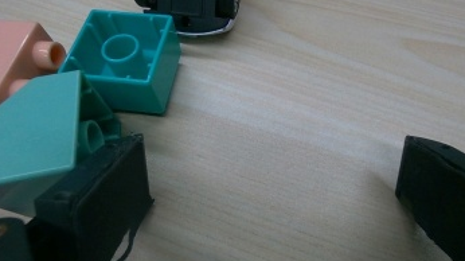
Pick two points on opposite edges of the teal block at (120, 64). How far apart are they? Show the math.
Actual span ~ 3.6 cm
Edge pixels: (116, 109), (125, 12)
Span in pixels = sqrt((125 - 116)**2 + (109 - 12)**2) = 97 px
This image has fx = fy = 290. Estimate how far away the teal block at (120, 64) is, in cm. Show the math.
Distance = focal length * actual span / span in pixels = 290 * 3.6 / 97 = 10.8 cm
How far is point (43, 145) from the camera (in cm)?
7.4
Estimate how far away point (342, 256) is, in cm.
9.1
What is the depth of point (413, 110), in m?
0.12
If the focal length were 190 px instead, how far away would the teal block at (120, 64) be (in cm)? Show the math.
Distance = focal length * actual span / span in pixels = 190 * 3.6 / 97 = 7.1 cm
